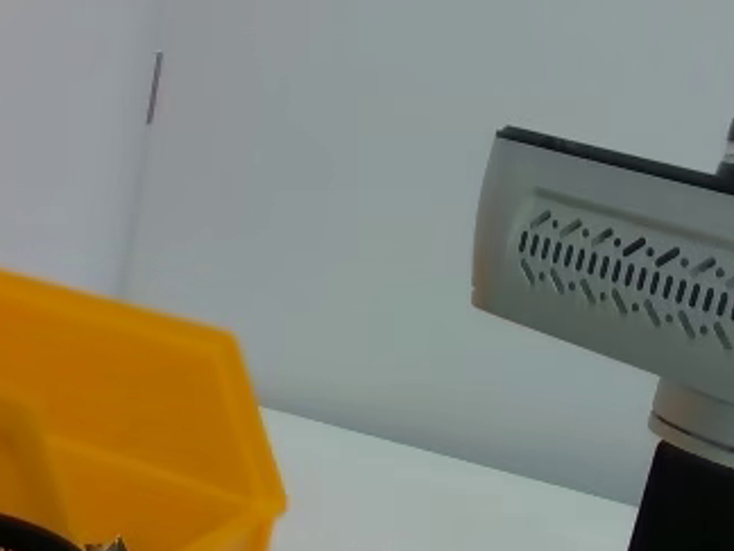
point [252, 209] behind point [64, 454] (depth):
323 millimeters
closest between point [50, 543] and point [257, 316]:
point [50, 543]
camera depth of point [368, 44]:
832 millimeters
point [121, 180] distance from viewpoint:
855 millimeters
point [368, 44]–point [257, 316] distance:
185 millimeters
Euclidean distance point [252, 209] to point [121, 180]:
83 millimeters
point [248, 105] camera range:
853 millimeters
